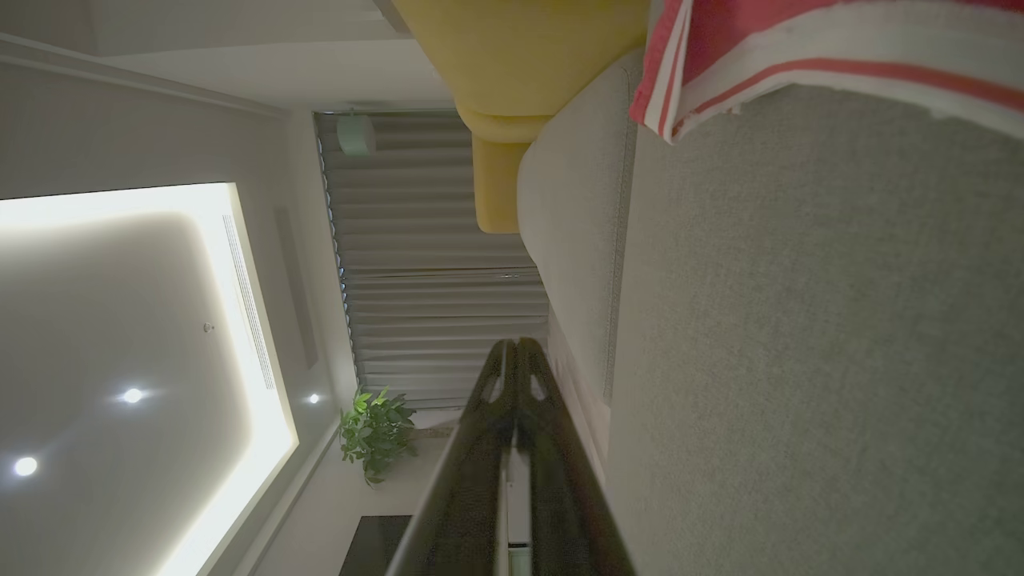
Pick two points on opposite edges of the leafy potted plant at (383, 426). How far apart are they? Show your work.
Actual size ≈ 71.1 cm
Endpoints: (344, 458), (408, 408)
Size in the image = √((408 - 344)² + (458 - 408)²) = 81 px
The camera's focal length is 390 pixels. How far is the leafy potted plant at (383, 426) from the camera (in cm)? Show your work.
Depth = focal length · actual size / size in the image = 390 · 71.1 / 81 = 342.3 cm
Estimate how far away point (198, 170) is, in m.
2.390
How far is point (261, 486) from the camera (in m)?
2.994
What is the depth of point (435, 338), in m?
4.052
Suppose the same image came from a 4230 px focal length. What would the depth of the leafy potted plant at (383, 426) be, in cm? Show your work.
Depth = focal length · actual size / size in the image = 4230 · 71.1 / 81 = 3713.0 cm
